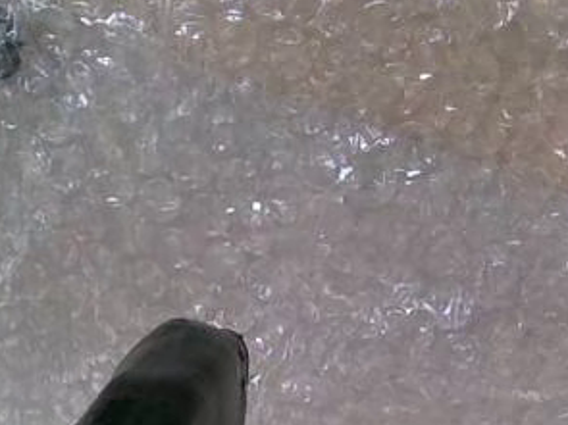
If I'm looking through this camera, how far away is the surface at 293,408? 16.8 cm.
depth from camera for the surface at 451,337 15.0 cm.
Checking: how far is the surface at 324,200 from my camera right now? 15.0 cm.
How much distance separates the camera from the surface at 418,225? 14.5 cm.
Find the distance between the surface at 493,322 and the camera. 14.7 cm.
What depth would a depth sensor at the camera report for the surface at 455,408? 15.6 cm.
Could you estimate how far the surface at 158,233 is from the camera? 16.4 cm.
